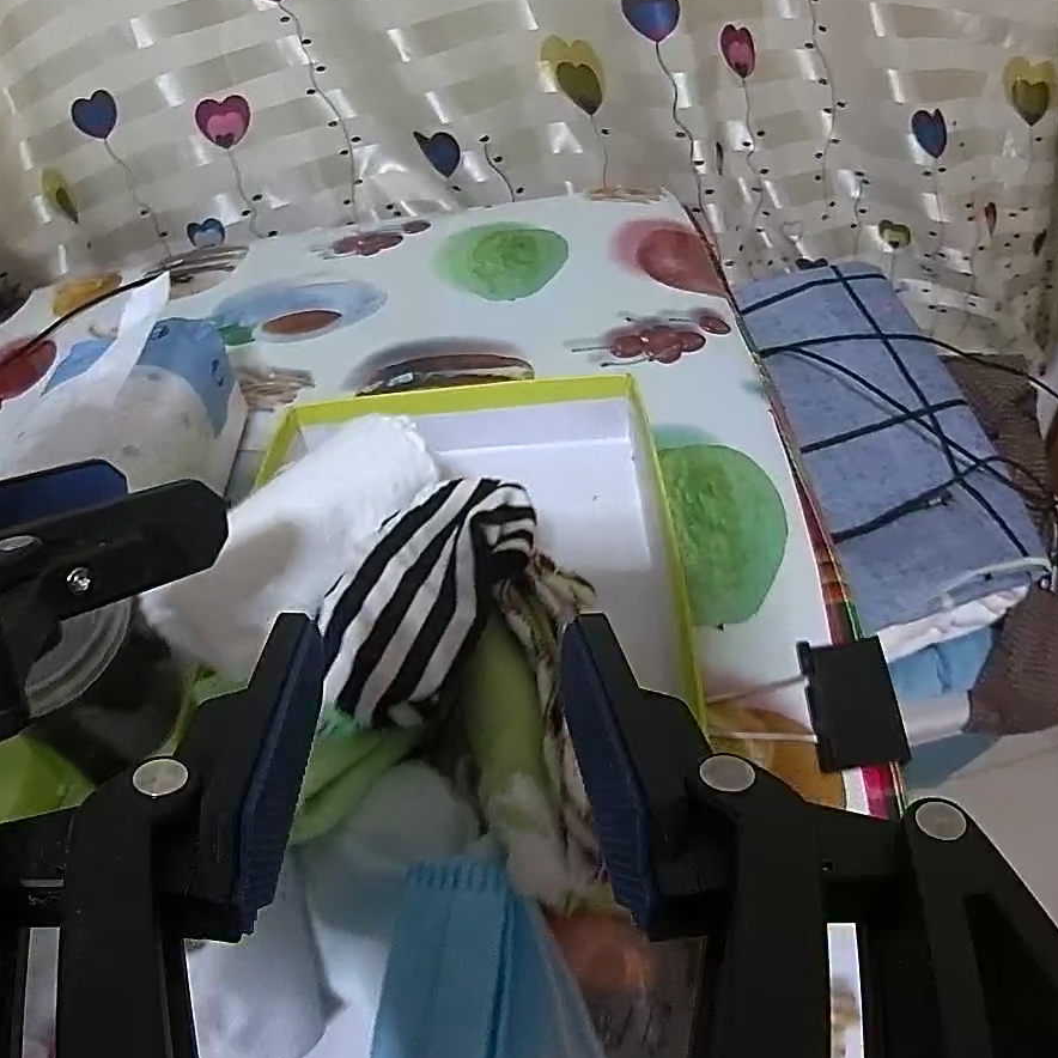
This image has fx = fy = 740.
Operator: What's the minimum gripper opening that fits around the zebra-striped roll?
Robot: 3.6 cm
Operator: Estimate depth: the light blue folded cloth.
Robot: 11.7 cm
